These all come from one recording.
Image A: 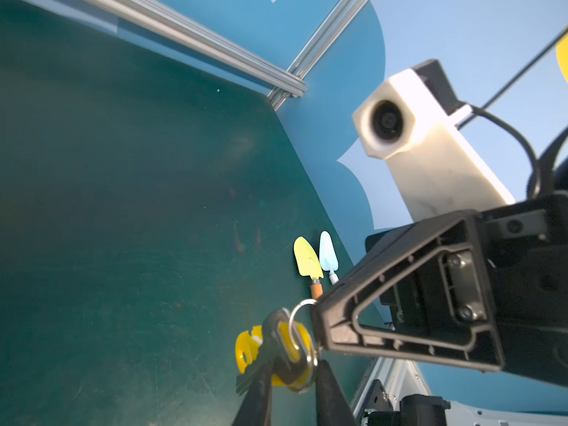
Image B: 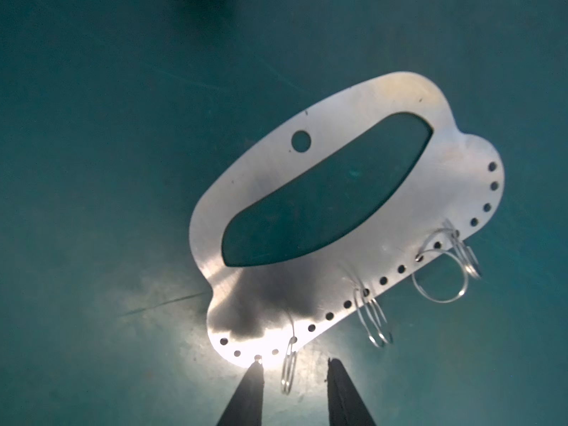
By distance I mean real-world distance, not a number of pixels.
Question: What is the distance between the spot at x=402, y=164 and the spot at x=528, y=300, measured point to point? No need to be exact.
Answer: That's roughly 4 in.

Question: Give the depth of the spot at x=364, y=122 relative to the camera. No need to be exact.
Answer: It's roughly 4 in from the lens.

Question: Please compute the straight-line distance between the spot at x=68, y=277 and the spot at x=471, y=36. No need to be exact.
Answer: 8 in or so.

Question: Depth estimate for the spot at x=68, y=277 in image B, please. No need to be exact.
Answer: 4 in or so.

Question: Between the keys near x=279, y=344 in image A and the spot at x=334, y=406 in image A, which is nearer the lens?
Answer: The spot at x=334, y=406 in image A is closer to the camera.

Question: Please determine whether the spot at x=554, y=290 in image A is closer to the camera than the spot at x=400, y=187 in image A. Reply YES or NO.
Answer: YES

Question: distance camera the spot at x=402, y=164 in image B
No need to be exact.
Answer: Close to 4 in.

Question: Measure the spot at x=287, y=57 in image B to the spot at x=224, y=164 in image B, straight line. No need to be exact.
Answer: roughly 2 in

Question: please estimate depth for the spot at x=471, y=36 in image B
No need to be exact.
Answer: About 4 in from the camera.

